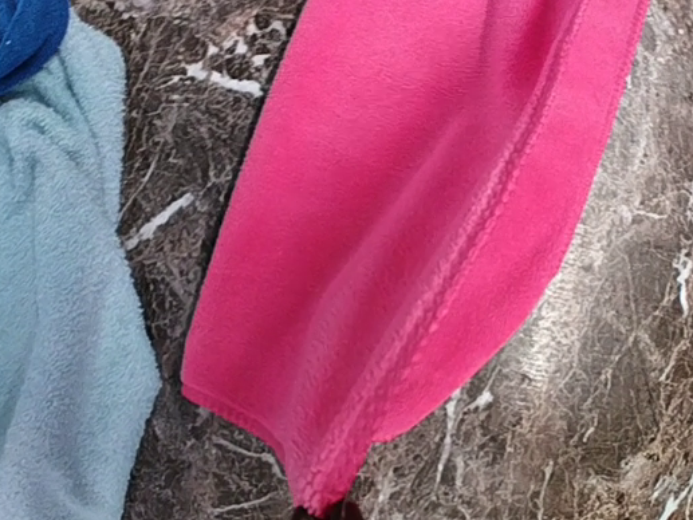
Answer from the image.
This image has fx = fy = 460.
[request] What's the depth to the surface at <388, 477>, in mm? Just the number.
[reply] 199
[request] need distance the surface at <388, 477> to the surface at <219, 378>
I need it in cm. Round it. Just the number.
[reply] 9
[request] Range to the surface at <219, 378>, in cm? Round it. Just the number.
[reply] 18
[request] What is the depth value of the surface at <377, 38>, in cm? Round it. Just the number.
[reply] 17
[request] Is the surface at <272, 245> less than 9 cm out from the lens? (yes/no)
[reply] no
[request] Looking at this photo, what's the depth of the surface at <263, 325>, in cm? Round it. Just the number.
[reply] 17
